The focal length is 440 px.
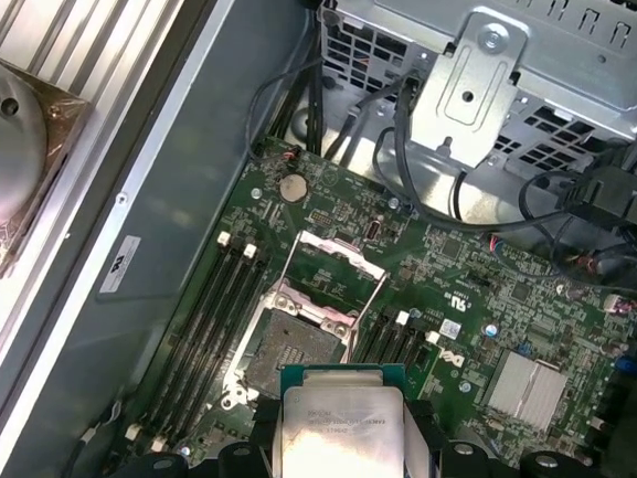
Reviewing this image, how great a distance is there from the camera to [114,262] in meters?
0.20

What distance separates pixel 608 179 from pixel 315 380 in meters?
0.20

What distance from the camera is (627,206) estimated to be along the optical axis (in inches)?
9.56

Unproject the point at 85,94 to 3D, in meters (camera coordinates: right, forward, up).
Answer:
(-0.191, 0.359, 0.119)

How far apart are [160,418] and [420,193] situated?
25.1cm

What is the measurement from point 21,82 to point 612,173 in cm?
41.5

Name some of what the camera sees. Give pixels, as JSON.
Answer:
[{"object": "cover", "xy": [338, 256]}]

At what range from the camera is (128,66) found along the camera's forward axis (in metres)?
0.36

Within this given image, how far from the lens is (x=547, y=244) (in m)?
0.33

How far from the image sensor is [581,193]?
0.25 m

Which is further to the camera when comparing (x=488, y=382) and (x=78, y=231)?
(x=488, y=382)

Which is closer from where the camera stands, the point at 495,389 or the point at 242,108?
the point at 242,108

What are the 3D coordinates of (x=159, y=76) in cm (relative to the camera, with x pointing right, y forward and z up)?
(-6.4, 17.7, 6.5)

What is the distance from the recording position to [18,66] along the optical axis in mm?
361

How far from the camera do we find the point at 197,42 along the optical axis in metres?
0.18

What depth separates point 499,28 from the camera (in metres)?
0.25

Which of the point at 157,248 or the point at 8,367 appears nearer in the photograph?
the point at 8,367

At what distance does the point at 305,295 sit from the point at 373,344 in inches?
2.35
